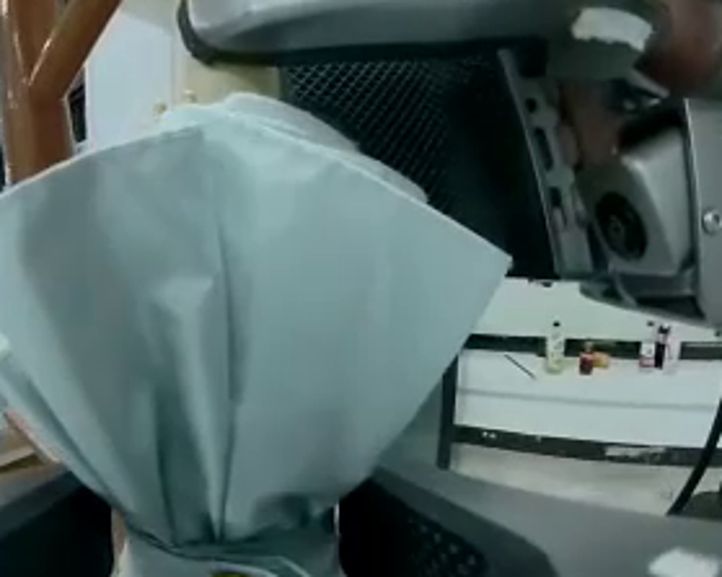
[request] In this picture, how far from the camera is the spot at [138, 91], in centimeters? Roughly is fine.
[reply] 231cm
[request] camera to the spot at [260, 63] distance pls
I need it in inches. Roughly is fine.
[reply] 3in
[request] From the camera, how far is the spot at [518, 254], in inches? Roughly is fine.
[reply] 5in
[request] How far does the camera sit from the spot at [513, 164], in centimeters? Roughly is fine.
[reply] 12cm
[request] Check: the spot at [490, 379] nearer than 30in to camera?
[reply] no
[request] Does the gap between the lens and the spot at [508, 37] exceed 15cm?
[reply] no
